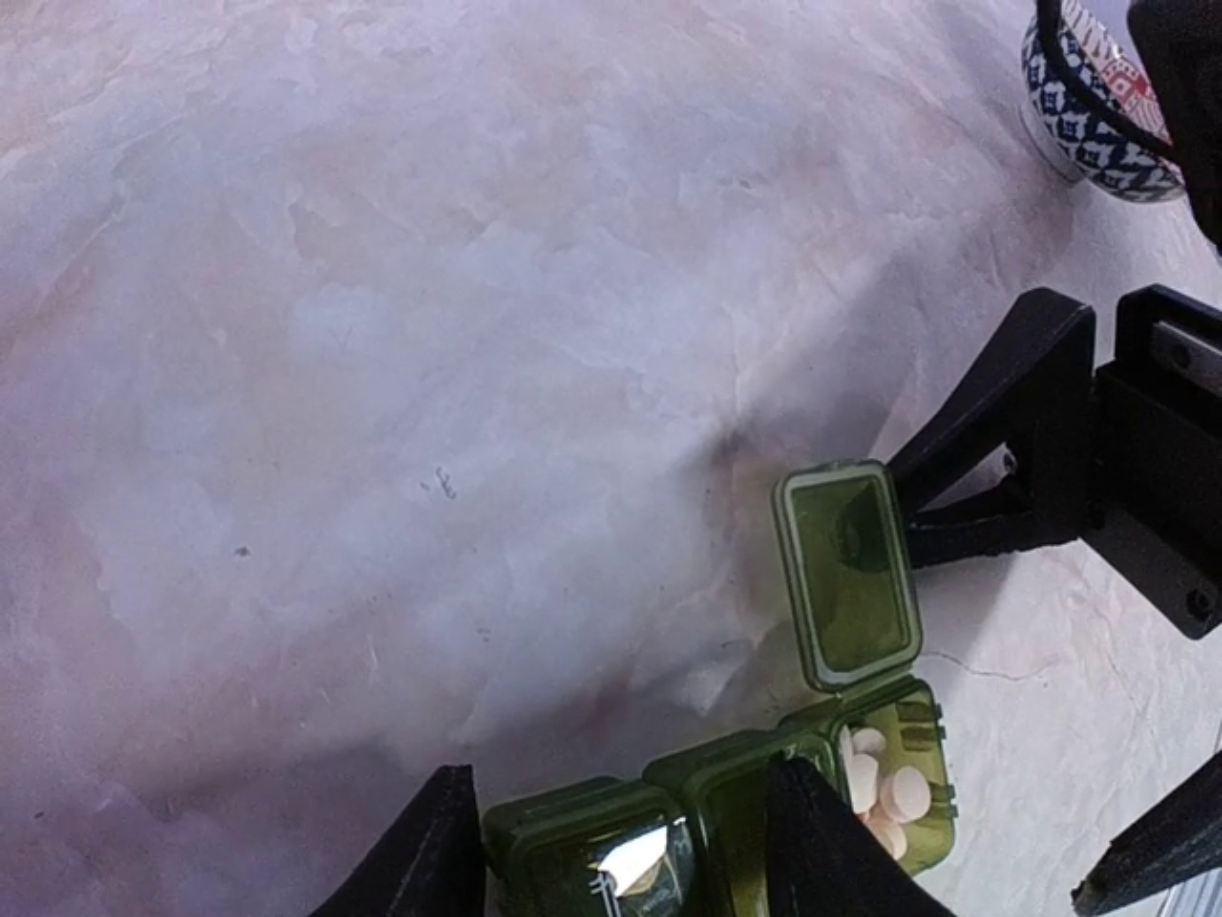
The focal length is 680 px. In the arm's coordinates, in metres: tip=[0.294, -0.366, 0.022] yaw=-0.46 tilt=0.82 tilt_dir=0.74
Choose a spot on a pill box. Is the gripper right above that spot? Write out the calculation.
Pill box: at (837, 511)
Going straight down, the gripper lands at: (621, 793)
Offset right in the picture ~ 0.042 m
Offset up in the picture ~ 0.045 m
Picture right, in the arm's axes = (cos(yaw), sin(yaw)) = (cos(-0.46), sin(-0.46)) = (0.896, -0.444)
Picture up, in the arm's axes = (-sin(yaw), cos(yaw)) = (0.444, 0.896)
Move = offset right * picture right + offset up * picture up = 0.042 * (0.896, -0.444) + 0.045 * (0.444, 0.896) = (0.058, 0.022) m
Goal = tip + move = (0.294, -0.366) + (0.058, 0.022) = (0.352, -0.344) m
Distance to move = sqrt(0.058**2 + 0.022**2) = 0.062 m
Lined up (within 0.02 m)? 0.062 >= 0.02, so no
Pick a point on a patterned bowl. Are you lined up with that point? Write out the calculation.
Patterned bowl: at (1079, 144)
Going straight down, the gripper lands at: (621, 793)
Offset right in the picture ~ 0.212 m
Offset up in the picture ~ 0.208 m
Picture right, in the arm's axes = (cos(yaw), sin(yaw)) = (cos(-0.46), sin(-0.46)) = (0.896, -0.444)
Picture up, in the arm's axes = (-sin(yaw), cos(yaw)) = (0.444, 0.896)
Move = offset right * picture right + offset up * picture up = 0.212 * (0.896, -0.444) + 0.208 * (0.444, 0.896) = (0.282, 0.092) m
Goal = tip + move = (0.294, -0.366) + (0.282, 0.092) = (0.576, -0.274) m
Distance to move = sqrt(0.282**2 + 0.092**2) = 0.297 m
Lined up (within 0.02 m)? 0.297 >= 0.02, so no
